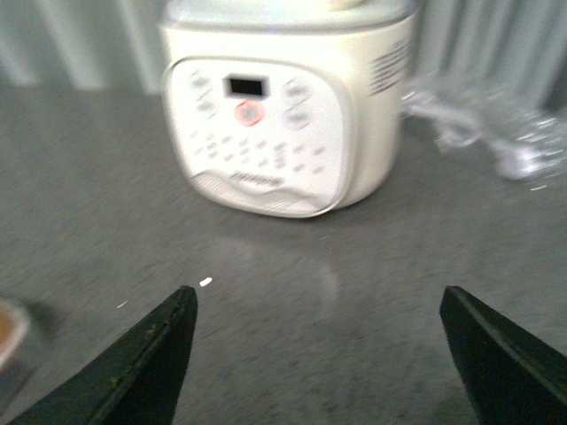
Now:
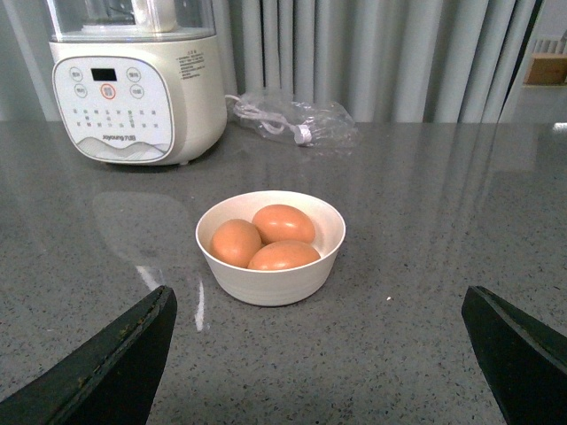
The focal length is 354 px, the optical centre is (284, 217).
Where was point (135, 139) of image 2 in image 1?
[281, 184]
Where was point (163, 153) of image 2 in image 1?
[322, 207]
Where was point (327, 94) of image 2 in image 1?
[547, 78]
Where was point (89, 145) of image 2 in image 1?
[208, 182]
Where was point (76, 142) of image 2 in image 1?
[189, 176]
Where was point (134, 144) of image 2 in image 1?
[278, 191]
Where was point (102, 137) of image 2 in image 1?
[229, 176]
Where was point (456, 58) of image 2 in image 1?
out of view
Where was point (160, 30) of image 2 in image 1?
[348, 3]
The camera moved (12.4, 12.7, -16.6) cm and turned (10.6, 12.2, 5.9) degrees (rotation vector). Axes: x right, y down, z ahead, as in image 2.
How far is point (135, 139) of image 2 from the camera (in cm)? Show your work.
Match in image 1: (281, 184)
Lens distortion: small
With the camera's turn undone = (281, 184) rotated by (-10.6, -12.2, -5.9) degrees = (204, 254)
Parallax in y = 254 − 139 = 115 px
Pixels from centre = 254 − 217 = 37 px
Depth = (focal length × move down − pixels from centre × move ahead) ÷ parallax = (354 × 12.7 − 37 × (-16.6)) ÷ 115 = (4495.8 − (-614.2)) ÷ 115 = 5110 ÷ 115 = 44.4 cm
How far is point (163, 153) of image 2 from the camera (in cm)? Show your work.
Match in image 1: (322, 207)
Lens distortion: small
With the camera's turn undone = (322, 207) rotated by (-10.6, -12.2, -5.9) degrees = (248, 273)
Parallax in y = 273 − 153 = 120 px
Pixels from centre = 273 − 217 = 56 px
Depth = (focal length × move down − pixels from centre × move ahead) ÷ parallax = (354 × 12.7 − 56 × (-16.6)) ÷ 120 = (4495.8 − (-929.6)) ÷ 120 = 5425.4 ÷ 120 = 45.2 cm
